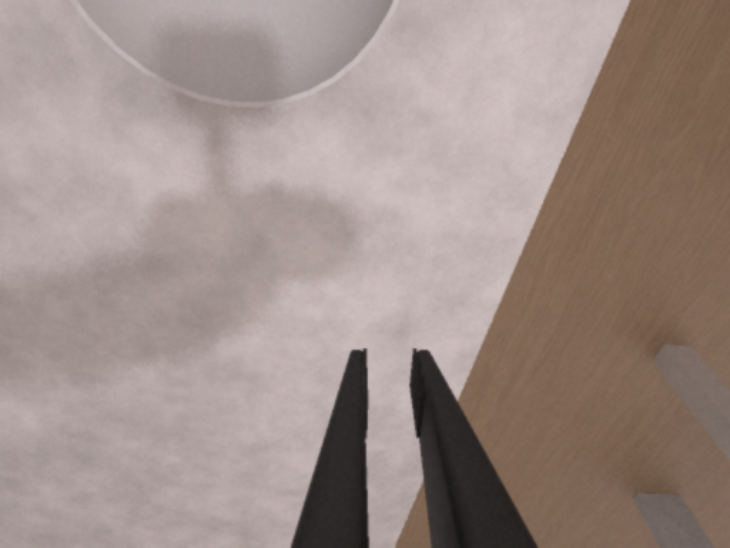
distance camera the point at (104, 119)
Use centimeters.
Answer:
roughly 34.7 cm
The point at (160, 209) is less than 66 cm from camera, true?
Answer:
yes
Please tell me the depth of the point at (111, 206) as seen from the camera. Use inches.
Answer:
roughly 15.3 in
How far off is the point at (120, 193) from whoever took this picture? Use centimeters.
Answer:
roughly 38.2 cm
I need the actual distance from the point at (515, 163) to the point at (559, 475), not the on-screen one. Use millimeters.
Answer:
roughly 2266 mm
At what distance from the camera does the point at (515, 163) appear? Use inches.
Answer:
roughly 15.4 in
